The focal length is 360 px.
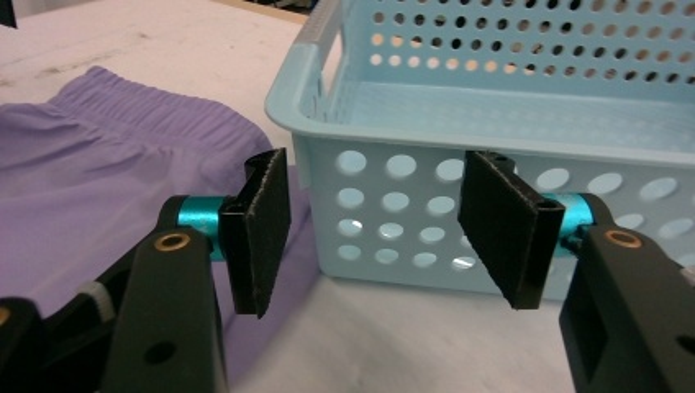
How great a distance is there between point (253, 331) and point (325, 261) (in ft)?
0.135

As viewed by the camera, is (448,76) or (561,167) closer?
(561,167)

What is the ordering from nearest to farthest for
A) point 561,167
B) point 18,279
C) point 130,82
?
1. point 561,167
2. point 18,279
3. point 130,82

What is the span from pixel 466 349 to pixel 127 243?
0.164 meters

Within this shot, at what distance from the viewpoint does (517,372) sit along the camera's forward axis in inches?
5.32

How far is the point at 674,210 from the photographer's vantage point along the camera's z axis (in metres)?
0.105

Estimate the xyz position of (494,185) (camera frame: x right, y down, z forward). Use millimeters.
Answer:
(35, -2, 84)

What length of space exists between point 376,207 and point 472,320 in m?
0.076

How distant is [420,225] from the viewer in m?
0.118

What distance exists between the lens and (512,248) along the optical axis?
78 millimetres

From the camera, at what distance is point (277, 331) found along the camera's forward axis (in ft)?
0.477

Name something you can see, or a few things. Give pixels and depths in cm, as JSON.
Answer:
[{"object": "basket wall", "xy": [410, 203], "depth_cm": 11.0}]

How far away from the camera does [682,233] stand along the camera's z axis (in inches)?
4.43

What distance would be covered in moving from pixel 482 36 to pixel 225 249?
269 millimetres

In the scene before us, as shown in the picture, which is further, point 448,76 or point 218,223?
point 448,76

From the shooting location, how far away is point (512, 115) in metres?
0.266

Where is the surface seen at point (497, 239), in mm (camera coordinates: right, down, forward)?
(35, 10, 83)

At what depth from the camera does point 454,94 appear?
0.287 m
